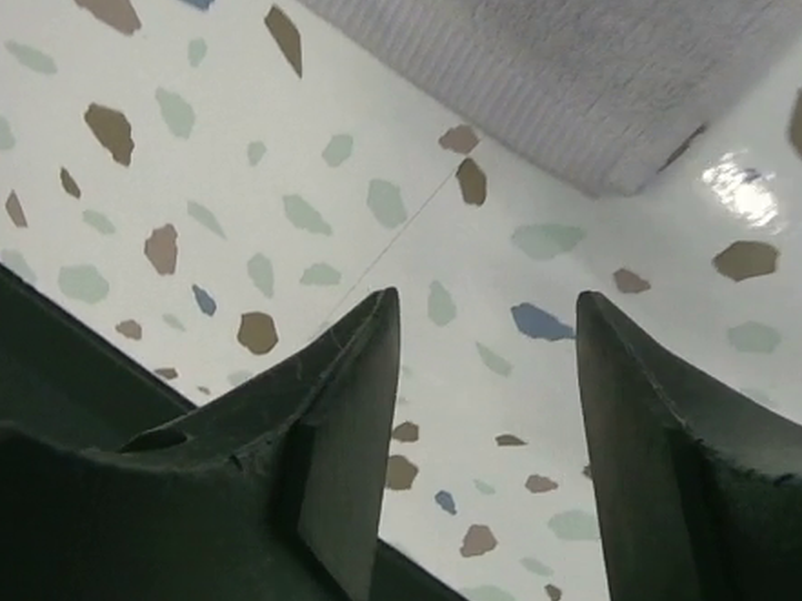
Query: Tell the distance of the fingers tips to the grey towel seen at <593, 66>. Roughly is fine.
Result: 7 cm
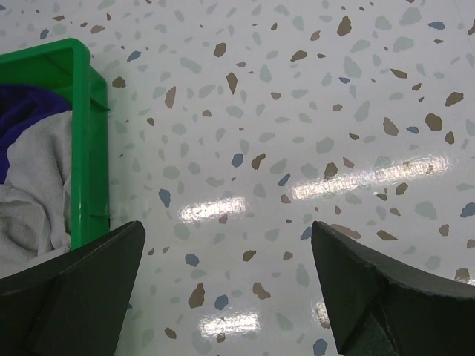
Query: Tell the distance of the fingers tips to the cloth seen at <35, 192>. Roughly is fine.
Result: 25 cm
